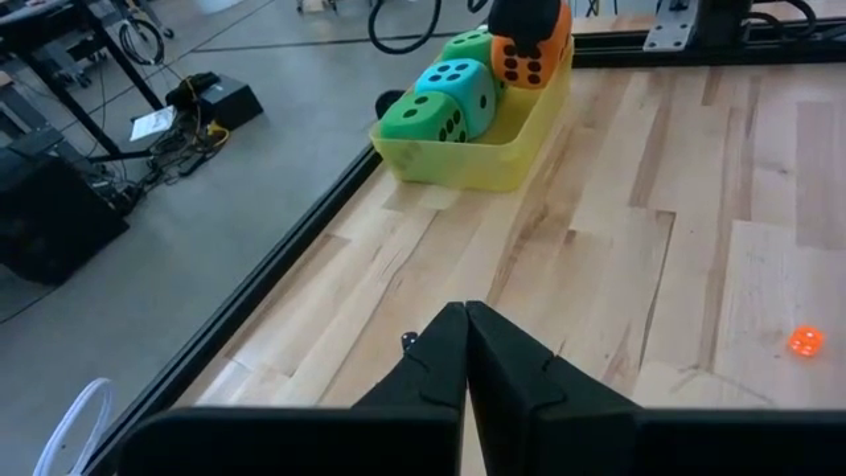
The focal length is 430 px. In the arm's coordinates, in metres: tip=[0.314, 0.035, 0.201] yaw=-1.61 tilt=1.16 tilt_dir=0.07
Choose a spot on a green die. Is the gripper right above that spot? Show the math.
Green die: pixel (424, 118)
Where the gripper would land: below the picture
Gap right in the picture ≈ -0.047 m
Gap up in the picture ≈ 0.364 m
Picture right, in the arm's axes = (cos(yaw), sin(yaw)) = (cos(-1.61), sin(-1.61)) = (-0.039, -0.999)
Picture up, in the arm's axes = (-sin(yaw), cos(yaw)) = (0.999, -0.039)
Move = gap right × picture right + gap up × picture up = -0.047 × (-0.039, -0.999) + 0.364 × (0.999, -0.039) = (0.365, 0.033) m
Target = tip + move = (0.314, 0.035) + (0.365, 0.033) = (0.679, 0.068) m
Distance to move = √(0.365² + 0.033²) = 0.366 m
Lined up (within 0.02 m)? 0.366 ≥ 0.02, so no
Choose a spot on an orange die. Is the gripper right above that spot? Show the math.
Orange die: pixel (807, 341)
Where the gripper would land: below the picture
Gap right in the picture ≈ 0.195 m
Gap up in the picture ≈ 0.090 m
Picture right, in the arm's axes = (cos(yaw), sin(yaw)) = (cos(-1.61), sin(-1.61)) = (-0.039, -0.999)
Picture up, in the arm's axes = (-sin(yaw), cos(yaw)) = (0.999, -0.039)
Move = gap right × picture right + gap up × picture up = 0.195 × (-0.039, -0.999) + 0.090 × (0.999, -0.039) = (0.082, -0.198) m
Target = tip + move = (0.314, 0.035) + (0.082, -0.198) = (0.396, -0.163) m
Distance to move = √(0.082² + (-0.198)²) = 0.214 m
Lined up (within 0.02 m)? 0.214 ≥ 0.02, so no
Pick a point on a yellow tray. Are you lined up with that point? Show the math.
Yellow tray: pixel (485, 164)
Where the gripper would land: below the picture
Gap right in the picture ≈ 0.008 m
Gap up in the picture ≈ 0.321 m
Picture right, in the arm's axes = (cos(yaw), sin(yaw)) = (cos(-1.61), sin(-1.61)) = (-0.039, -0.999)
Picture up, in the arm's axes = (-sin(yaw), cos(yaw)) = (0.999, -0.039)
Move = gap right × picture right + gap up × picture up = 0.008 × (-0.039, -0.999) + 0.321 × (0.999, -0.039) = (0.320, -0.021) m
Target = tip + move = (0.314, 0.035) + (0.320, -0.021) = (0.634, 0.014) m
Distance to move = √(0.320² + (-0.021)²) = 0.321 m
Lined up (within 0.02 m)? 0.321 ≥ 0.02, so no
